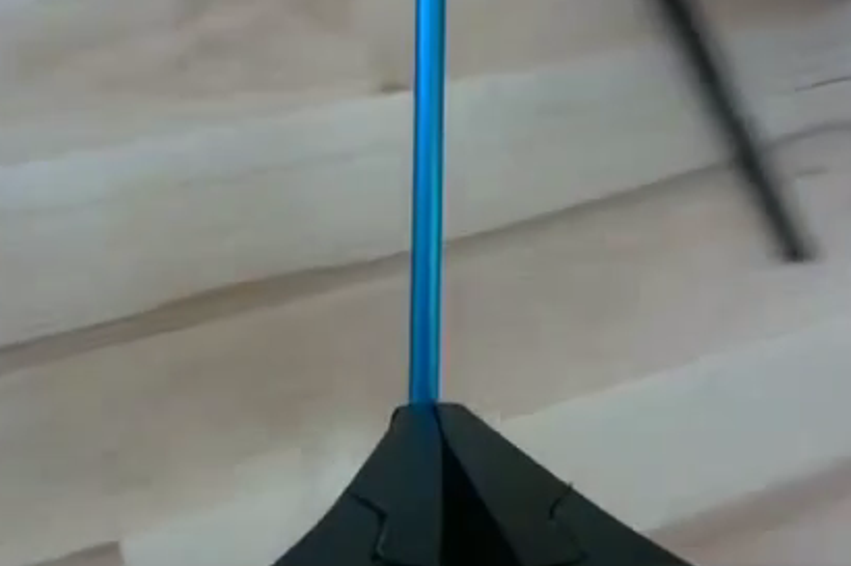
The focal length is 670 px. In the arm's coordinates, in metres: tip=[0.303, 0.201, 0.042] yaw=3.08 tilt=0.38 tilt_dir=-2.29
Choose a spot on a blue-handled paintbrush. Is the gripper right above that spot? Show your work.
Blue-handled paintbrush: at (426, 162)
Spot straight below the gripper: (359, 379)
Error right in the picture ≈ -0.004 m
Error up in the picture ≈ 0.042 m
Picture right, in the arm's axes = (cos(yaw), sin(yaw)) = (cos(3.08), sin(3.08)) = (-0.998, 0.062)
Picture up, in the arm's axes = (-sin(yaw), cos(yaw)) = (-0.062, -0.998)
Move = error right × picture right + error up × picture up = -0.004 × (-0.998, 0.062) + 0.042 × (-0.062, -0.998) = (0.001, -0.042) m
Goal = tip + move = (0.303, 0.201) + (0.001, -0.042) = (0.304, 0.159) m
Distance to move = √(0.001² + (-0.042)²) = 0.042 m
Lined up (within 0.02 m)? 0.042 ≥ 0.02, so no
